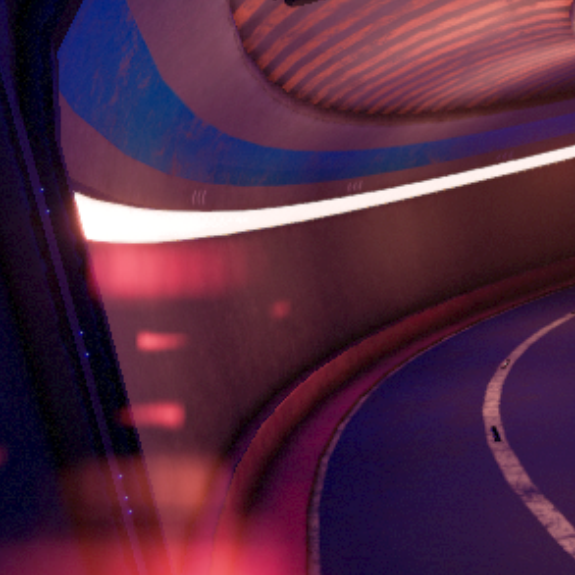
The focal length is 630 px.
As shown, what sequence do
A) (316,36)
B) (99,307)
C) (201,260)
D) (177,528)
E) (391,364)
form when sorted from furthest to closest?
1. (391,364)
2. (201,260)
3. (316,36)
4. (177,528)
5. (99,307)

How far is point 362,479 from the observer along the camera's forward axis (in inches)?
705

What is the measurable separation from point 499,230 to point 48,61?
42.0 meters

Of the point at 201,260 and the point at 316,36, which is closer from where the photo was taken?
the point at 316,36

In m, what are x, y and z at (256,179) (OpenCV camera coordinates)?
(-1.41, -3.93, 24.61)

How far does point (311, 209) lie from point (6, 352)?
96.3 feet

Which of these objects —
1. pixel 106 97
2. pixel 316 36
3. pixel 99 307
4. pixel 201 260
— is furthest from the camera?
pixel 201 260

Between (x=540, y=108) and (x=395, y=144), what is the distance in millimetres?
12142

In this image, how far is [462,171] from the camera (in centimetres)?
4249

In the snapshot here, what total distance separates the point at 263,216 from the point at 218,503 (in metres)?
15.6

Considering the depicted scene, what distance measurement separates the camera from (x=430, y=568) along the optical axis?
12644mm

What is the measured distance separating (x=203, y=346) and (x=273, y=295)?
849 cm

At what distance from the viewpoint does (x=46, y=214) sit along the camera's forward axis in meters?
3.74

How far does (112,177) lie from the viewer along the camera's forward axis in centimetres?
1152

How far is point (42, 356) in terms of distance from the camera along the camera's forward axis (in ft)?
11.4

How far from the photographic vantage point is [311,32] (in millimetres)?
17667

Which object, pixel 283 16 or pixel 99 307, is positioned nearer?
pixel 99 307

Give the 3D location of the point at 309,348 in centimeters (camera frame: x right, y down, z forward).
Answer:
(75, 283, 2870)

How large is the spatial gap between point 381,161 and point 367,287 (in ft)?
21.6

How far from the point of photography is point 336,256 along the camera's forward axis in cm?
3287

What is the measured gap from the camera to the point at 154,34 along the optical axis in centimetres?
1019

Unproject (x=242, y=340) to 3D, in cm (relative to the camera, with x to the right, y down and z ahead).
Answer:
(-170, 192, 2211)

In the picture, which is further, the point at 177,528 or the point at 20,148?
the point at 177,528
